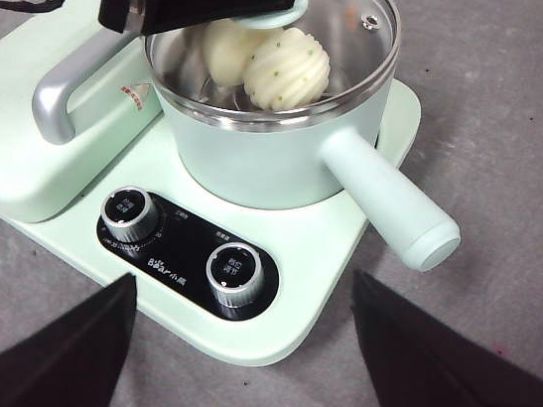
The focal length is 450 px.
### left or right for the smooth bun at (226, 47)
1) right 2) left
2

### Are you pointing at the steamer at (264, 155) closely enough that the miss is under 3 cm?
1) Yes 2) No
1

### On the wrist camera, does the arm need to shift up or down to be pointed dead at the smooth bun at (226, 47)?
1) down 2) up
2

